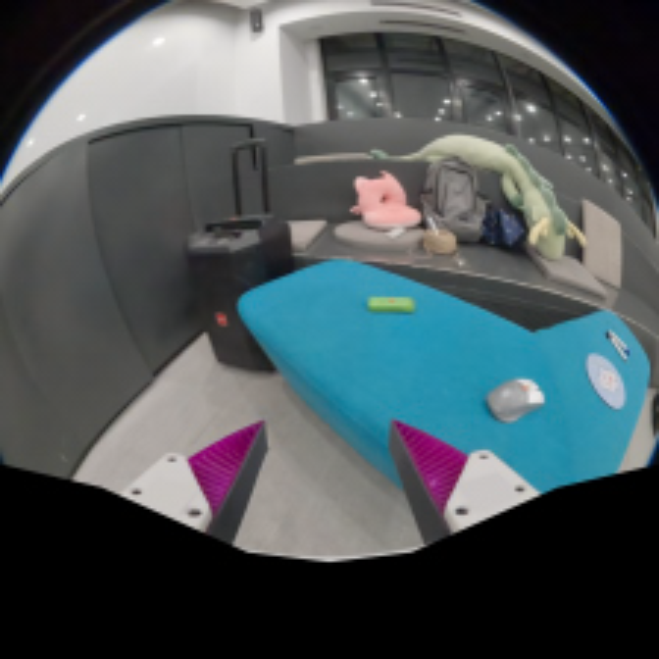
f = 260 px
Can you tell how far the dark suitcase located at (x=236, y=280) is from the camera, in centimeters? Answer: 77.3 cm
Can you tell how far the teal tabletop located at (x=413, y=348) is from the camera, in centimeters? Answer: 49.3 cm
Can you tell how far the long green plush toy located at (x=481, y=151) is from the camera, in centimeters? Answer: 93.2 cm
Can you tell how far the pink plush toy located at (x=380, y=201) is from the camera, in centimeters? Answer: 119.2 cm
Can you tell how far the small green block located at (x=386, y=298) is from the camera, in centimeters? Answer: 62.6 cm
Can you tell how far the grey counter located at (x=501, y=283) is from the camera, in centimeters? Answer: 76.6 cm
